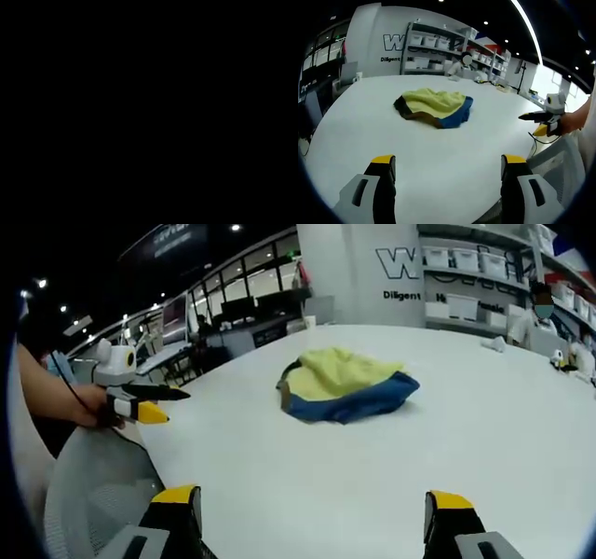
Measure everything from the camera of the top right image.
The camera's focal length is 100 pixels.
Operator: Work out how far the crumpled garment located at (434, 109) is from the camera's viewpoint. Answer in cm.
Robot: Looks like 37.7 centimeters.
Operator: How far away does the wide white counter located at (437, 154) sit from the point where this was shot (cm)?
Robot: Looks like 21.7 centimeters.
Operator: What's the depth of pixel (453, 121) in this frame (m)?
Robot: 0.332 meters from the camera.
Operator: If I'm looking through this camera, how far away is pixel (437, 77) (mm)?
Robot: Approximately 1127 millimeters.
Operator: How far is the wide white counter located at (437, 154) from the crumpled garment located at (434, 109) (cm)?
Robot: Looks like 19.7 centimeters.
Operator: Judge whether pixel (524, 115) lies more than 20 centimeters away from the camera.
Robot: Yes.
